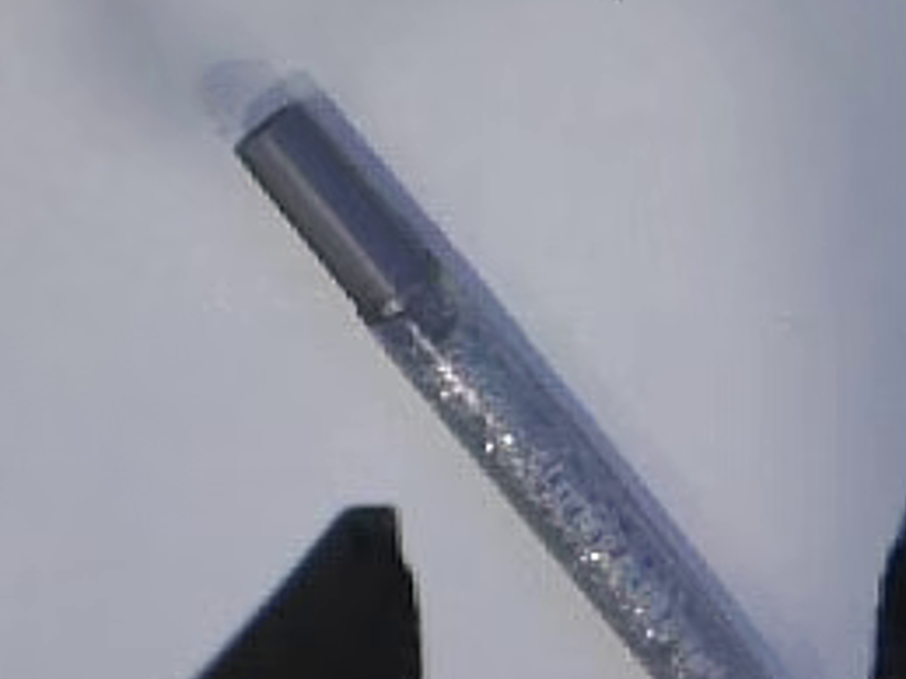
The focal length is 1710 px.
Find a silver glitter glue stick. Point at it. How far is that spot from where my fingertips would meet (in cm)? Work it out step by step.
Where the fingertips would meet: at (642, 550), depth ~ 12.1 cm
Silver glitter glue stick: at (421, 299), depth ~ 24.7 cm
Forward = object depth - fingertip depth = 24.7 - 12.1 = 12.6 cm
Right of the fingertips ~ -3.3 cm
Down from the fingertips ~ -1.0 cm
Total distance = sqrt(forward**2 + right**2 + down**2) = sqrt(12.6**2 + (-3.3)**2 + (-1.0)**2) = 13.1 cm
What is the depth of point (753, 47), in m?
0.251
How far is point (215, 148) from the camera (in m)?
0.250
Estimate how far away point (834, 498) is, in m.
0.272
